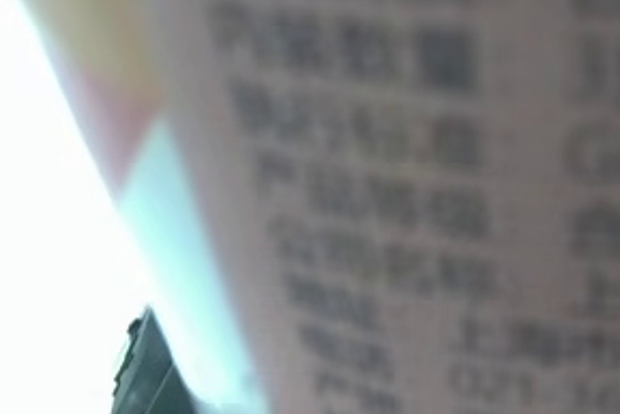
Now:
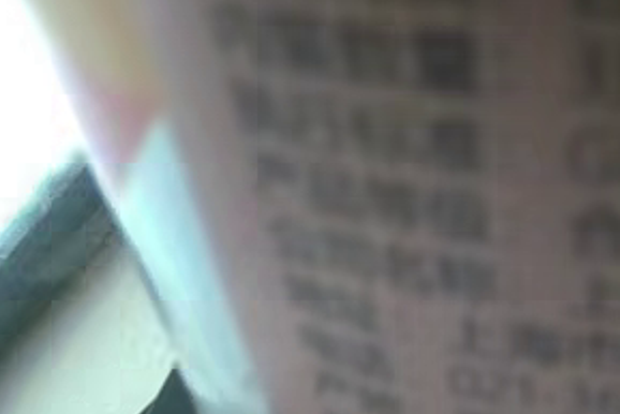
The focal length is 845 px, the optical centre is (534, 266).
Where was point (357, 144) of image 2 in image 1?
moved
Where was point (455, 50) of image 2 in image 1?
moved
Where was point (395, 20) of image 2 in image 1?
moved
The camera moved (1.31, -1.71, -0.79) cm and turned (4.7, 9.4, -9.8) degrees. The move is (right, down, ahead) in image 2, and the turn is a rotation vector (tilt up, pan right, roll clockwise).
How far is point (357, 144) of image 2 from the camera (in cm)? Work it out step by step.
Same point in image 1: it moved, so can't triangulate
Estimated depth ≈ 4.0 cm
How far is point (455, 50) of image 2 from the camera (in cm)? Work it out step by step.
Same point in image 1: it moved, so can't triangulate
Estimated depth ≈ 3.7 cm
